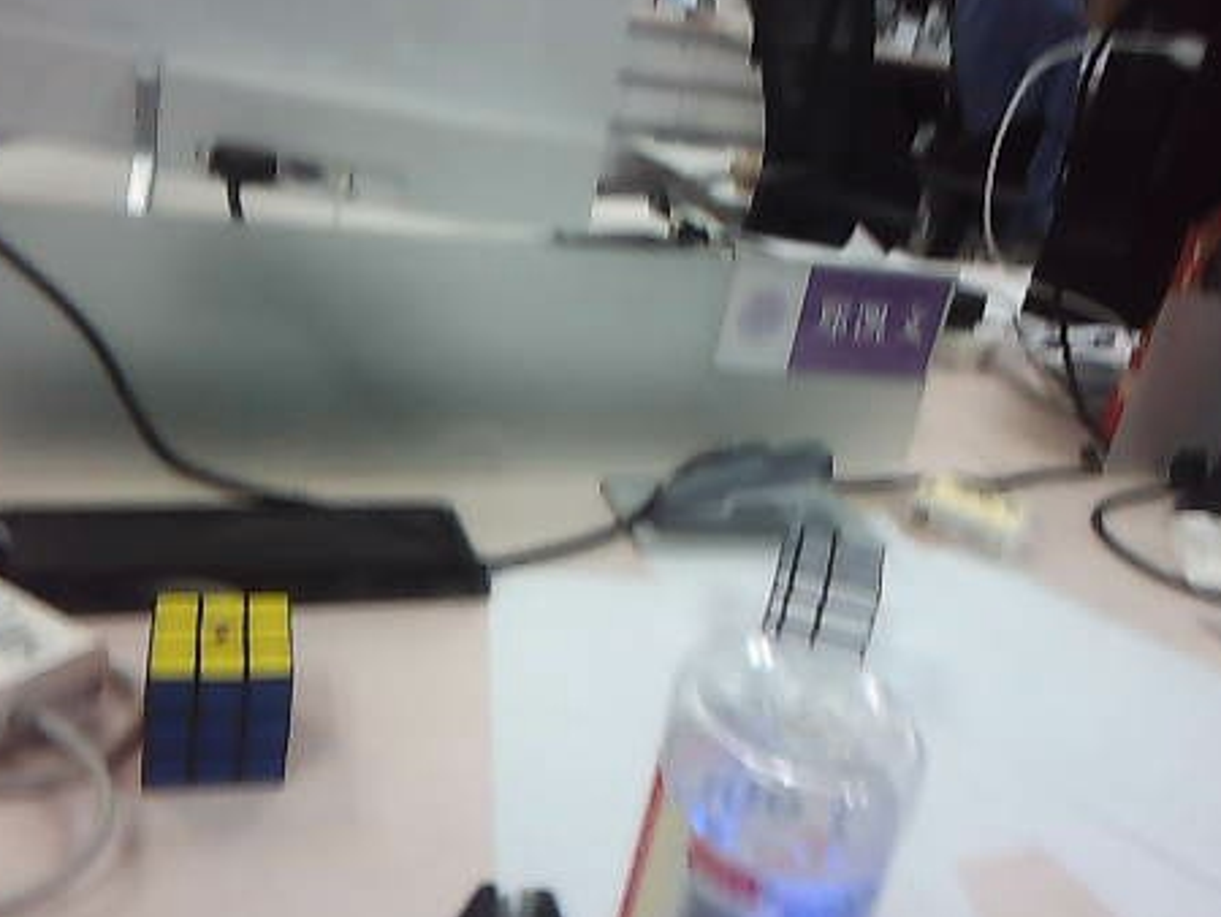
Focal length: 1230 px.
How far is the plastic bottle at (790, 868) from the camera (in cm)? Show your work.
Actual size ≈ 5.8 cm
Edge pixels: (645, 832), (877, 890)
Size in the image = √((877 − 645)² + (890 − 832)²) = 239 px
Depth = focal length × actual size ÷ size in the image = 1230 × 5.8 ÷ 239 = 29.8 cm
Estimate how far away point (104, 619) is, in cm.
61.9
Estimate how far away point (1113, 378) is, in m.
1.22
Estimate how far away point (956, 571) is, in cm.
84.0
